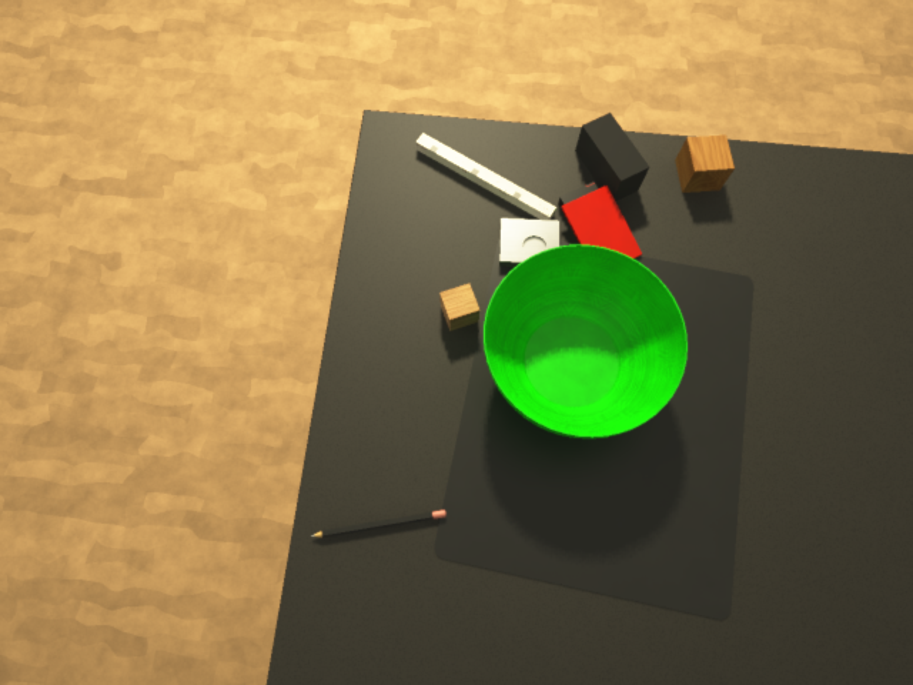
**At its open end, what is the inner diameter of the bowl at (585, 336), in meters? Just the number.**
0.215

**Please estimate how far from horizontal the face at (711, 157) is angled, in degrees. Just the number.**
0

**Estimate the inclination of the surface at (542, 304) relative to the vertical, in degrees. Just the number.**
45

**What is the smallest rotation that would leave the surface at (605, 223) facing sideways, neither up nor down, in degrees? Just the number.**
77

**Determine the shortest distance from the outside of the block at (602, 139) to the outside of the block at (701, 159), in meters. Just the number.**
0.057

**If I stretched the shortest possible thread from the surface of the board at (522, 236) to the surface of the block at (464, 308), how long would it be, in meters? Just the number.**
0.056

